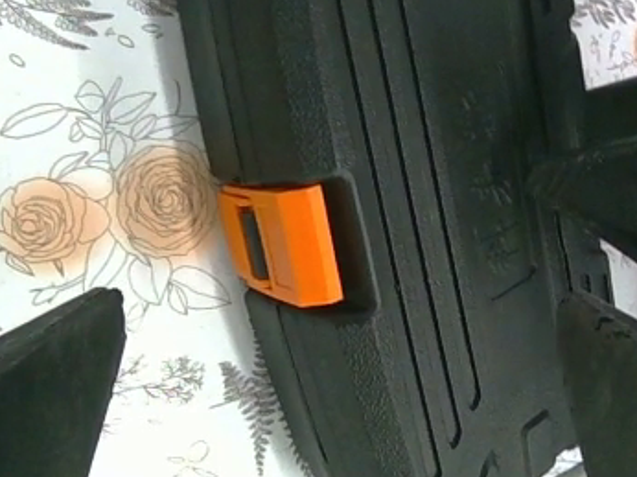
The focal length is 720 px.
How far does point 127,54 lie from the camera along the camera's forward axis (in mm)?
232

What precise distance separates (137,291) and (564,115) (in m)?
0.168

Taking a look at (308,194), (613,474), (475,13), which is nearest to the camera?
(613,474)

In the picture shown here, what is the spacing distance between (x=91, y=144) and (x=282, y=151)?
6.4 cm

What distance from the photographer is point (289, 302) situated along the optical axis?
23.3 centimetres

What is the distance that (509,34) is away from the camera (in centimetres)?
24.2

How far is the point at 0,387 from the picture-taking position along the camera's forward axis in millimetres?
101

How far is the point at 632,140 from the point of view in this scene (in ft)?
0.716

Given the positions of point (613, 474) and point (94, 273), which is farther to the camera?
point (94, 273)

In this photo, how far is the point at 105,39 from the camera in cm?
22.8

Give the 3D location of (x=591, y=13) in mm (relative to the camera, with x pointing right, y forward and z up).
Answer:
(150, 380, 123)

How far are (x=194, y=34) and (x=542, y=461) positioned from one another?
0.664 feet

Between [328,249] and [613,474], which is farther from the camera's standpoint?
[328,249]

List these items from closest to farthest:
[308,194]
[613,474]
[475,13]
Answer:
[613,474]
[308,194]
[475,13]

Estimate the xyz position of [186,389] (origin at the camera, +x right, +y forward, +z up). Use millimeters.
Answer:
(-46, 256, -53)

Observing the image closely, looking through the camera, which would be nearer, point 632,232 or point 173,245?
point 632,232

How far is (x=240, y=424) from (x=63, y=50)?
0.145 metres

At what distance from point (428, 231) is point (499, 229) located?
0.115ft

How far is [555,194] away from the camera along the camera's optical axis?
23.3 centimetres

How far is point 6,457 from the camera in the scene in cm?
10.3

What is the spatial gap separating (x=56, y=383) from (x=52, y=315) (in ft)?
0.048

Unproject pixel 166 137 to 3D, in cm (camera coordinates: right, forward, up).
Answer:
(-5.1, 24.3, 3.4)

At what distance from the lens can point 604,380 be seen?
0.397 ft
